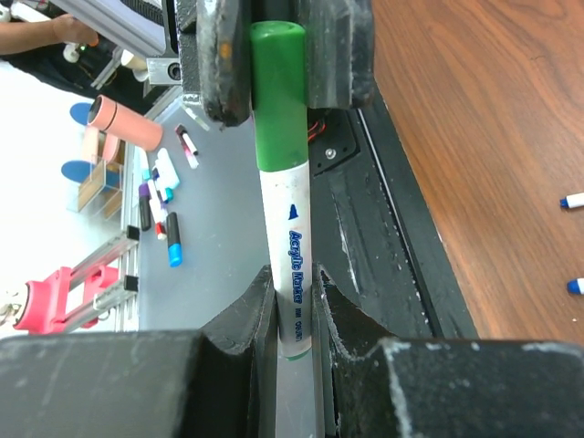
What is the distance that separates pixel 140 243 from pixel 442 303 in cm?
59.4

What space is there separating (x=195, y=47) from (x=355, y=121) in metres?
0.371

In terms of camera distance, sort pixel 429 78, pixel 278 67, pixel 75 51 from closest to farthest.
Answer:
pixel 278 67, pixel 429 78, pixel 75 51

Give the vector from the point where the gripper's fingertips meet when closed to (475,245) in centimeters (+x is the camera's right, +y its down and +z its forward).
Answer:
(16.4, 0.1, 17.9)

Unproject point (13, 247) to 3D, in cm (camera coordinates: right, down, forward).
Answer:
(-159.5, 12.8, 197.5)

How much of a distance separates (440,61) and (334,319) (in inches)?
16.08

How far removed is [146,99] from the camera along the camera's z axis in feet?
3.439

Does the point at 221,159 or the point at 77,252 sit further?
the point at 77,252

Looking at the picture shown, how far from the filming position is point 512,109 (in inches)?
13.38

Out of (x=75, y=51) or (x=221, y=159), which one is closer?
(x=221, y=159)

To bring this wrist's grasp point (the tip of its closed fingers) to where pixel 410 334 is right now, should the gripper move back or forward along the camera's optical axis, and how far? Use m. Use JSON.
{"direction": "forward", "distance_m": 0.193}

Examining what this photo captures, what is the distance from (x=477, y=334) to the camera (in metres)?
0.309

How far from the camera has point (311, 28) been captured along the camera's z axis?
60mm

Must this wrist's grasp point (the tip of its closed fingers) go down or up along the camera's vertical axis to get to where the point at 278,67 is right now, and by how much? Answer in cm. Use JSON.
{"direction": "up", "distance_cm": 4.8}

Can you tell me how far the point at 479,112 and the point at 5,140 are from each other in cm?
272.7

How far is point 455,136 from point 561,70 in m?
0.102

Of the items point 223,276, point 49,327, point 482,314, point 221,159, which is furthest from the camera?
point 49,327

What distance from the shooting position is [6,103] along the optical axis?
226.7 cm

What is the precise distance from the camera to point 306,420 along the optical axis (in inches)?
15.19

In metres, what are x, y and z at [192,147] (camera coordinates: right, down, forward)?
(-0.201, -0.145, 0.672)

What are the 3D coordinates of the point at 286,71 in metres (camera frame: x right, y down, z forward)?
(-0.002, -0.029, 0.069)

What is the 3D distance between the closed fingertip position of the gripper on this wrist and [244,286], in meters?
0.363

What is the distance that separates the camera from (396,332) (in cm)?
35.0

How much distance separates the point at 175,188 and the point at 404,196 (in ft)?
1.510

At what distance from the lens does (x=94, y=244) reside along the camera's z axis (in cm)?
227.9

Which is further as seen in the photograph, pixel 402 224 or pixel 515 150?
pixel 402 224

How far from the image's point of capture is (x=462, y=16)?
401 mm
